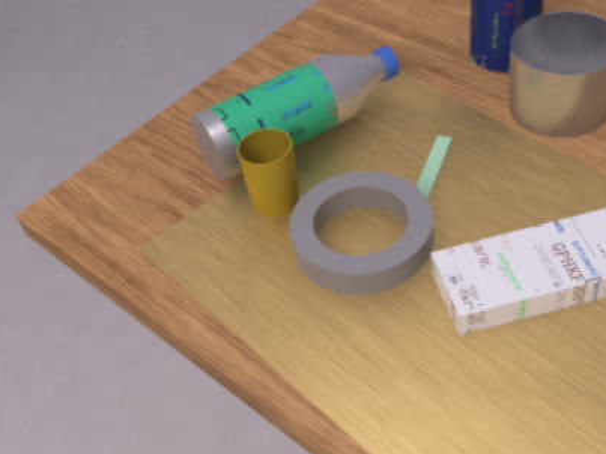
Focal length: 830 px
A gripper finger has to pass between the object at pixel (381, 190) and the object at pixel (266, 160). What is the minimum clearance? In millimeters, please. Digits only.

13

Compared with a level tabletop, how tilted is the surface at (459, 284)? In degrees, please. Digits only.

0

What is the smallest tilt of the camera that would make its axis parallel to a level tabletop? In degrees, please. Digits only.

45

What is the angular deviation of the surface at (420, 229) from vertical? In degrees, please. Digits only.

89

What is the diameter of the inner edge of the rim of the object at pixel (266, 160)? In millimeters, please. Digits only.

43

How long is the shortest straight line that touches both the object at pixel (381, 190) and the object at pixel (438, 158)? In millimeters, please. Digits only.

6

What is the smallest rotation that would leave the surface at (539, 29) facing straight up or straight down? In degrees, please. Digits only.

90

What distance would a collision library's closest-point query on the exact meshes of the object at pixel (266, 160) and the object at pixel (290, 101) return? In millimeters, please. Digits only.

11

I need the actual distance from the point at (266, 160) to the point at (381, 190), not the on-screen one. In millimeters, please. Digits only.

105

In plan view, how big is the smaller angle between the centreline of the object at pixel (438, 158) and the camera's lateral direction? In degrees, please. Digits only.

69

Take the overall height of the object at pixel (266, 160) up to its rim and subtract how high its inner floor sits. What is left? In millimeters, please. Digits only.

60

